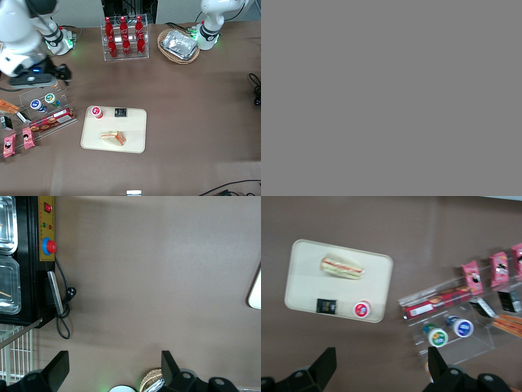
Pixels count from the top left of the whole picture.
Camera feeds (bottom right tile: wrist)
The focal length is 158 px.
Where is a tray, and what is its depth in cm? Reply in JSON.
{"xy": [306, 265], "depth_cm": 59.6}
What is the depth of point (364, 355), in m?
0.628
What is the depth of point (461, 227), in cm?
62.3
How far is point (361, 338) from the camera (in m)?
0.624
